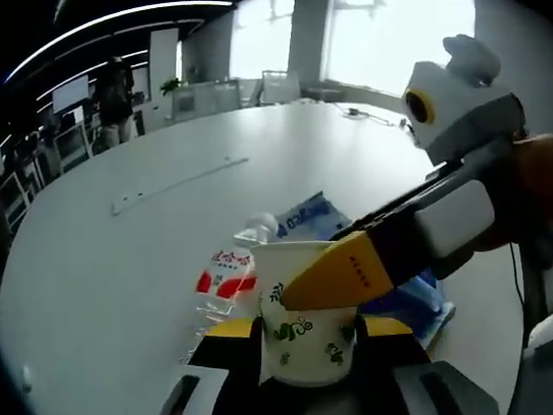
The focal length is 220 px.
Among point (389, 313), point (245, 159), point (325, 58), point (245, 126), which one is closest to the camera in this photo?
point (389, 313)

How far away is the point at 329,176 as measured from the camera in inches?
15.22

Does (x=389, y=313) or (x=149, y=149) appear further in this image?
(x=149, y=149)

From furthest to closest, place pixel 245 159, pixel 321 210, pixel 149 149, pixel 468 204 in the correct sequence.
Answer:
pixel 149 149 → pixel 245 159 → pixel 321 210 → pixel 468 204

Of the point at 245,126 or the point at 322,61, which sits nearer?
the point at 245,126

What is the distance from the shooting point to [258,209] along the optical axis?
0.989 ft

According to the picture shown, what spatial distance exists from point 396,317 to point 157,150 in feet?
2.189

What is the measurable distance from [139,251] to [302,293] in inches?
9.34

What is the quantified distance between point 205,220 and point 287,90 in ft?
6.837

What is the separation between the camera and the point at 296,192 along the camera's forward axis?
336 millimetres

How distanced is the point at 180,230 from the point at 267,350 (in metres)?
0.207

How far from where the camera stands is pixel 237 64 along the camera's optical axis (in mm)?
3462

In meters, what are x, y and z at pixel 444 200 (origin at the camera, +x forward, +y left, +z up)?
(0.060, -0.059, 0.004)

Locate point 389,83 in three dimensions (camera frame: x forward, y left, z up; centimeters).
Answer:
(178.3, -113.5, 135.0)

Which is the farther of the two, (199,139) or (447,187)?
(199,139)

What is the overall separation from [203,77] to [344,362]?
18.772 ft

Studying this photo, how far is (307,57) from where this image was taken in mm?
2331

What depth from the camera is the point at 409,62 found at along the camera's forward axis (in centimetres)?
150.2

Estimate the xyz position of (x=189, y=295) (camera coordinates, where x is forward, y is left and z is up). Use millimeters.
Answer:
(186, 87, -83)

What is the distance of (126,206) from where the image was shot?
315 mm

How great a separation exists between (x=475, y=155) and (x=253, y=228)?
0.609 ft

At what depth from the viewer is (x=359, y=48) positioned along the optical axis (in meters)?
1.826

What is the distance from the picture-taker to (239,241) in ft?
0.566
